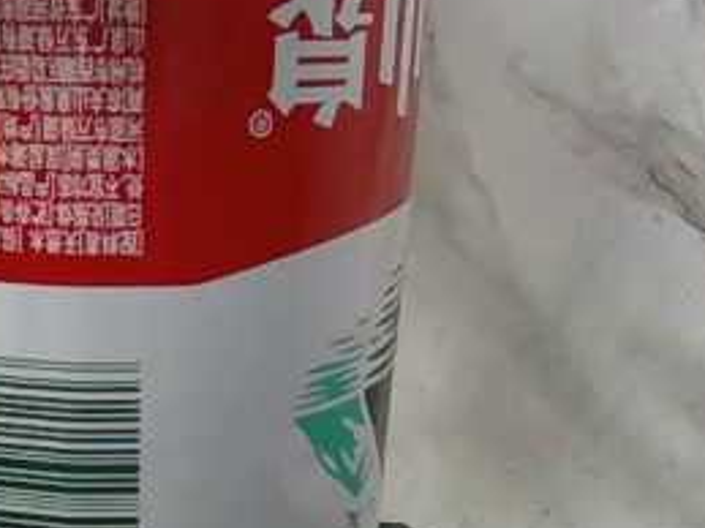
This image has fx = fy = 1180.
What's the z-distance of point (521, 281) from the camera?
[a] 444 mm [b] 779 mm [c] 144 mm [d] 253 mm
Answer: [d]
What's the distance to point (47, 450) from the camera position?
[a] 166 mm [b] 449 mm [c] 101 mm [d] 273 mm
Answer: [c]
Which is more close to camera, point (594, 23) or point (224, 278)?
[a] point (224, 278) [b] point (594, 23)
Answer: [a]
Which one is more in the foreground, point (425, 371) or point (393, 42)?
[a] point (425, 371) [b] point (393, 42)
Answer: [b]
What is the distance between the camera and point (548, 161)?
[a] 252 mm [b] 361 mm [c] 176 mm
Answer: [a]
